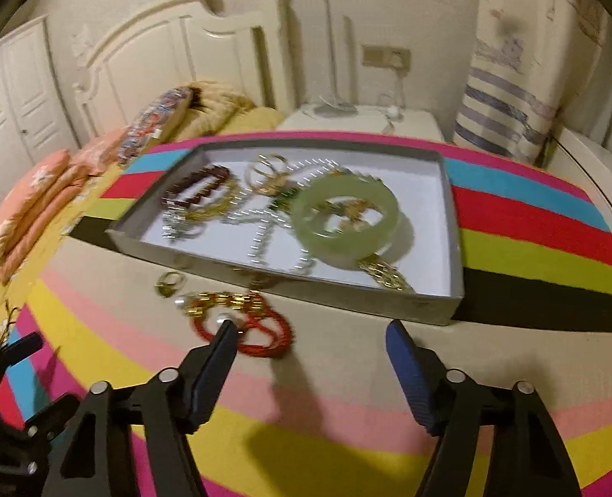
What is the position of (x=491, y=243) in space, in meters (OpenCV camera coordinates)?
(0.154, -0.006, 0.174)

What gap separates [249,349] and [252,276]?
44 mm

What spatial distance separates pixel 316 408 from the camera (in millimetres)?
116

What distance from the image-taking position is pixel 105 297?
0.183 m

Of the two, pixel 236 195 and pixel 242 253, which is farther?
pixel 236 195

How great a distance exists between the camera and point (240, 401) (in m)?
0.122

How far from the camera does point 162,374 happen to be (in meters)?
0.068

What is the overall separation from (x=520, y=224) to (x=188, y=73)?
1.254 meters

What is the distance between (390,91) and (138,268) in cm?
96.3

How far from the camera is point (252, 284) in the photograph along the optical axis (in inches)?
6.46

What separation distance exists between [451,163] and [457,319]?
0.204 m

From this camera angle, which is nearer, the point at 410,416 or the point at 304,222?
the point at 410,416

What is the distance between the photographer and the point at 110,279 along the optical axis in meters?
0.198

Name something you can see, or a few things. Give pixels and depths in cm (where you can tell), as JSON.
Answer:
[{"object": "gold ring", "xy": [169, 282]}, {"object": "pearl", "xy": [222, 317]}, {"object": "grey tray", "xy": [449, 218], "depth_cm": 16.3}, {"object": "red cord bracelet", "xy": [264, 331]}, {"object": "jade bangle", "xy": [345, 216]}]

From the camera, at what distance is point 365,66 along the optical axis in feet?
2.451

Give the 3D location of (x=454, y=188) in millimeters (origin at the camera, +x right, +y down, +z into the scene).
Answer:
(151, -63, 227)

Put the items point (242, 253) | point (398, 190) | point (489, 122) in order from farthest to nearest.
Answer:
point (489, 122) > point (398, 190) > point (242, 253)

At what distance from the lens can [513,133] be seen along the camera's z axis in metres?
0.444
